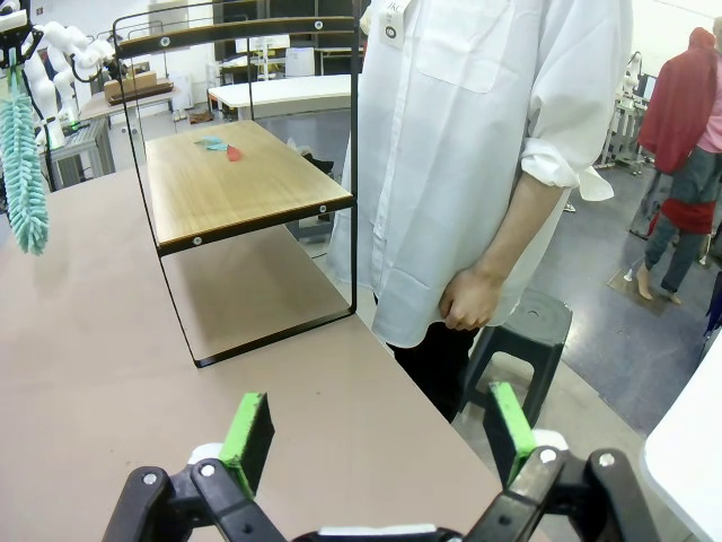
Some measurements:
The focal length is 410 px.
the spot at (509, 338) camera range: 4.0 ft
real distance the spot at (607, 445) to the spot at (658, 24): 15.5 ft
the spot at (710, 299) compared to the spot at (413, 442), nearer: The spot at (413, 442)
spatial distance the spot at (509, 338) to the spot at (413, 442): 3.1 ft
nearer the camera, the spot at (595, 216) or the spot at (607, 445): The spot at (607, 445)
